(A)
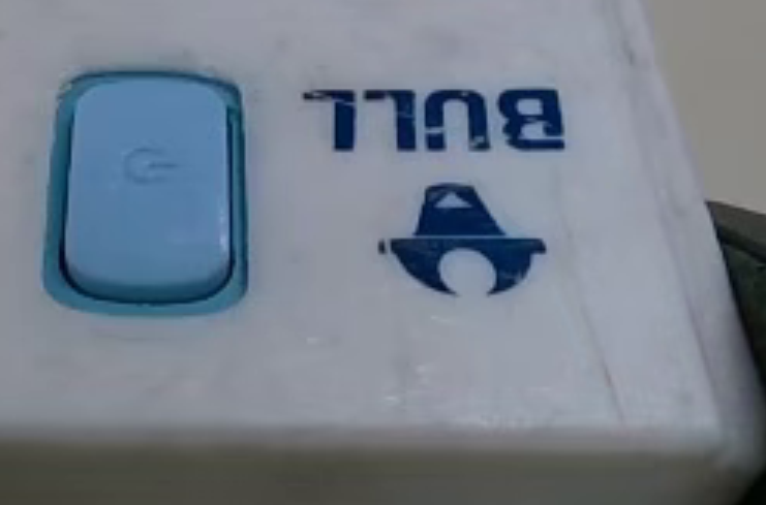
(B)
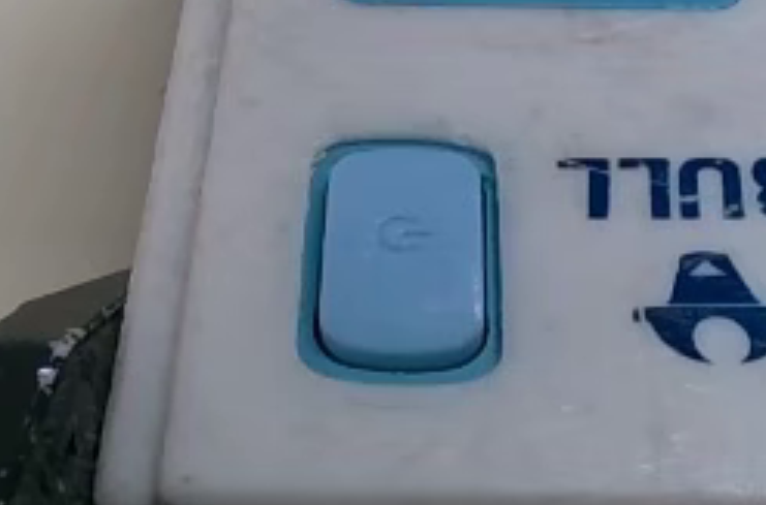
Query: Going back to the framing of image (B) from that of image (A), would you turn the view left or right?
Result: left
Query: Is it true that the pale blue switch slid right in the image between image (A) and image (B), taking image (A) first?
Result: yes
